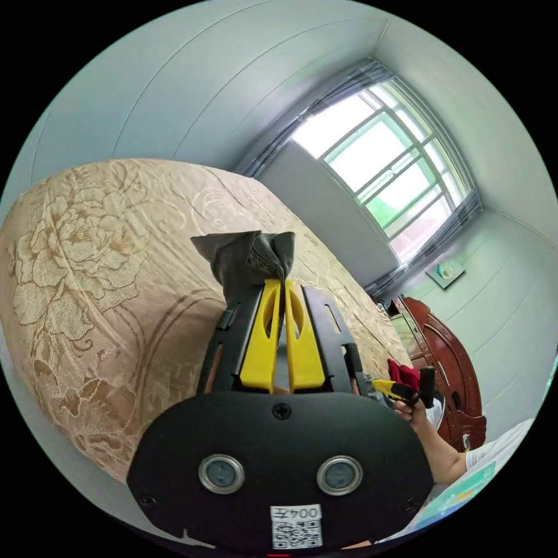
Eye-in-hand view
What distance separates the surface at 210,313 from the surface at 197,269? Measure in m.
roughly 0.11 metres

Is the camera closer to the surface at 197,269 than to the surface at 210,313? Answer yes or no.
no

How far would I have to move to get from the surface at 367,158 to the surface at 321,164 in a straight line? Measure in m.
roughly 0.72 metres

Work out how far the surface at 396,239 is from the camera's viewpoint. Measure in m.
roughly 2.28 metres

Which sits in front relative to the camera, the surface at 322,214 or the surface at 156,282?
the surface at 156,282

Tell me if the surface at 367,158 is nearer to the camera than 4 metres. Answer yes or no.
yes

